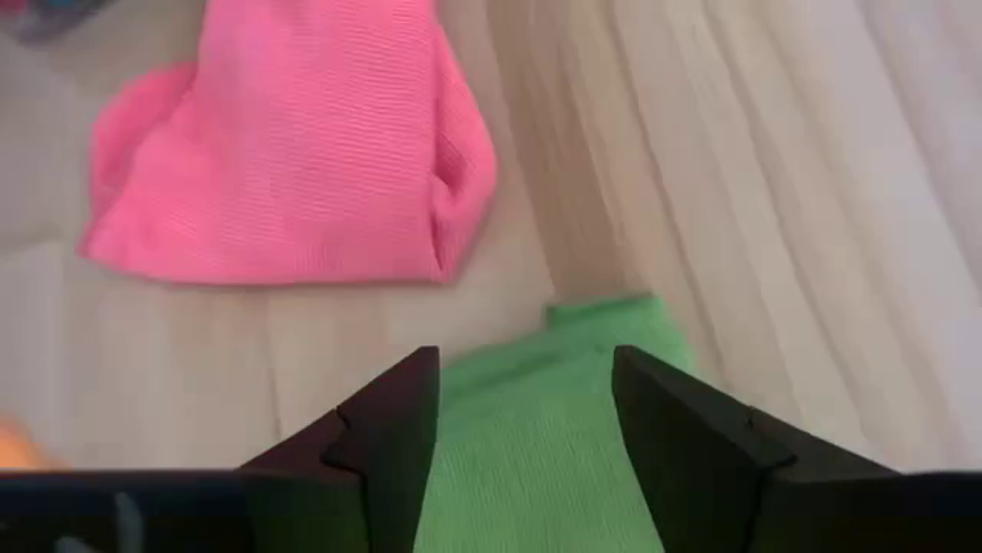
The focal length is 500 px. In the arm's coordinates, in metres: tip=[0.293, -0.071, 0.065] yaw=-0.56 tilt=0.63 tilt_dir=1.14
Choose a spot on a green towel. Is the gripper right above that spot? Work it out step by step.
Green towel: pixel (537, 446)
Going straight down, the gripper lands at: (535, 385)
Offset right in the picture ≈ 0.000 m
Offset up in the picture ≈ -0.020 m
Picture right, in the arm's axes = (cos(yaw), sin(yaw)) = (cos(-0.56), sin(-0.56)) = (0.847, -0.531)
Picture up, in the arm's axes = (-sin(yaw), cos(yaw)) = (0.531, 0.847)
Move = offset right × picture right + offset up × picture up = 0.000 × (0.847, -0.531) + (-0.020) × (0.531, 0.847) = (-0.011, -0.017) m
New position = tip + move = (0.293, -0.071) + (-0.011, -0.017) = (0.282, -0.088) m
Length of the move = √((-0.011)² + (-0.017)²) = 0.02025 m
Lined up (within 0.02 m)? 0.02025 ≥ 0.02, so no
